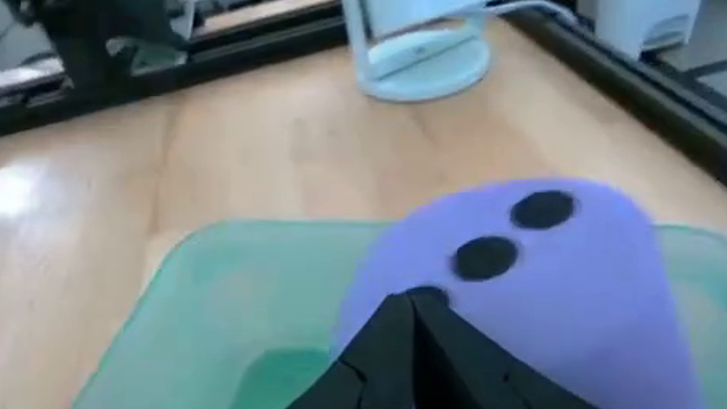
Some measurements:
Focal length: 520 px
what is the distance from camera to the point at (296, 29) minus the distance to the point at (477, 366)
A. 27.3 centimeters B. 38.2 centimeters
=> B. 38.2 centimeters
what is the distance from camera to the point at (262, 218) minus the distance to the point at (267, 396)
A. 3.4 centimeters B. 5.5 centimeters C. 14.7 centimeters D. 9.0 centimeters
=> D. 9.0 centimeters
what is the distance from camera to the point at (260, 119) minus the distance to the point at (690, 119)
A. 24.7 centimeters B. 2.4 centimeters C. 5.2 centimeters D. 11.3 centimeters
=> D. 11.3 centimeters
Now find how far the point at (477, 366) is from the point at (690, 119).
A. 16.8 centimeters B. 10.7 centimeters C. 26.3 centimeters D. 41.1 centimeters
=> C. 26.3 centimeters
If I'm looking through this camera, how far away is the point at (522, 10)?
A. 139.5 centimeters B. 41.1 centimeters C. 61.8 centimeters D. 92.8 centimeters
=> B. 41.1 centimeters
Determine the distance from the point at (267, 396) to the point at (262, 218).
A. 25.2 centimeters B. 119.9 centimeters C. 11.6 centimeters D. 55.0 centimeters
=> C. 11.6 centimeters
